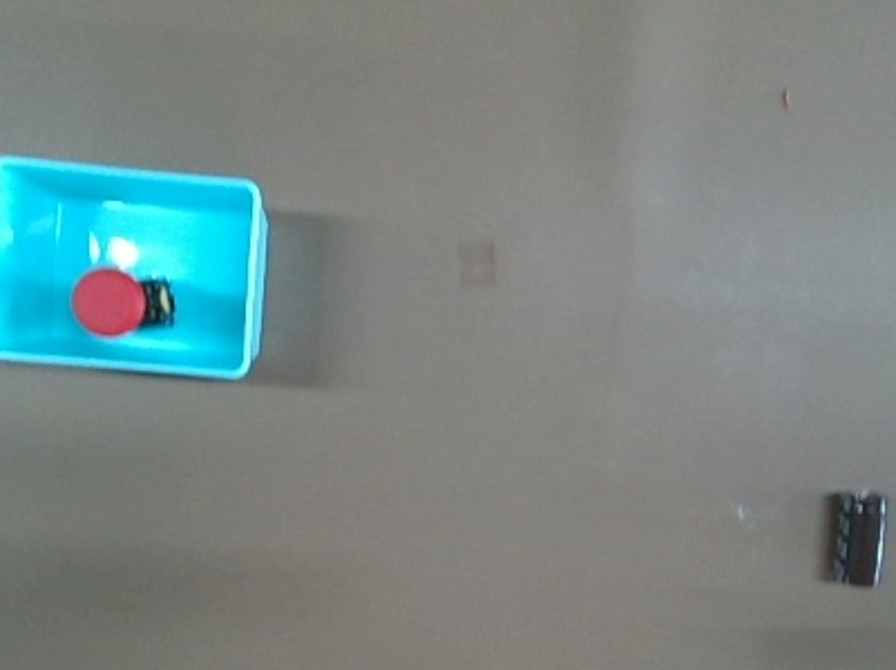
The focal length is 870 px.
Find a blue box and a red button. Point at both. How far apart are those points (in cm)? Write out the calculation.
Blue box: pixel (63, 217), depth ≈ 53.7 cm
Red button: pixel (108, 300), depth ≈ 47.0 cm
Offset across the image ≈ 8.4 cm
Depth offset = 53.7 - 47.0 = 6.7 cm
Total distance = √(offset across the image² + depth offset²) = √(8.4² + 6.7²) = 10.7 cm
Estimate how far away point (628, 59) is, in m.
0.555
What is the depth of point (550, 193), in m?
0.560
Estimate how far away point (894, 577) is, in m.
0.607
